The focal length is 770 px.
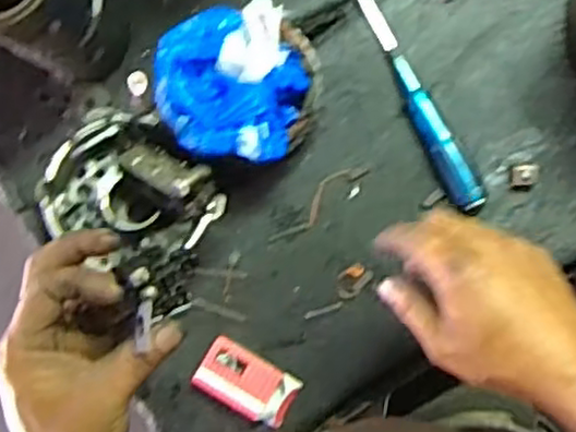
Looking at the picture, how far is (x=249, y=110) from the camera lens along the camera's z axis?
0.57 m

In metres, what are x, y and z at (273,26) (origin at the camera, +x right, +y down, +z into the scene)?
(-0.011, -0.138, 0.564)

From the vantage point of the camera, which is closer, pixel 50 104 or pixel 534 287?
pixel 534 287

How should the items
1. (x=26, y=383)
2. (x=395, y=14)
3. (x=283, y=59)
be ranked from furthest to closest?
1. (x=395, y=14)
2. (x=283, y=59)
3. (x=26, y=383)

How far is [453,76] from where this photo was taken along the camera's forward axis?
2.093ft

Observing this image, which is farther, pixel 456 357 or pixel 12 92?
pixel 12 92

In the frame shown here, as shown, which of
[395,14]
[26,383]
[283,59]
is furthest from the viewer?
[395,14]

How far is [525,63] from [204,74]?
0.26m

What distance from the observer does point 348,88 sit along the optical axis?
25.27 inches

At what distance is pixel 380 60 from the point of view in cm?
63.7

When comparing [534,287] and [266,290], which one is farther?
[266,290]

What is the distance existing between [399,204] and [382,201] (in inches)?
0.60

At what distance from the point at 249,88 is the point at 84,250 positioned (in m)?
0.18

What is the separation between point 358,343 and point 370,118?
190mm

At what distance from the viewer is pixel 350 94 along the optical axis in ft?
2.10

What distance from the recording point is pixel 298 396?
2.140ft

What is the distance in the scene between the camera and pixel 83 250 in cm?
45.4

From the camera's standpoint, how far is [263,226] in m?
0.66

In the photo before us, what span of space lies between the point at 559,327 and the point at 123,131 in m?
0.35

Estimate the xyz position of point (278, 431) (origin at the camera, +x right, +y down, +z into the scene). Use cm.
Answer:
(-0.8, 18.0, 64.2)

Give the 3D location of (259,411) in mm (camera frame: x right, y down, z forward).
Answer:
(-24, 161, 632)

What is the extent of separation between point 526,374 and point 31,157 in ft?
1.45

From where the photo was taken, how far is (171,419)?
0.65 metres
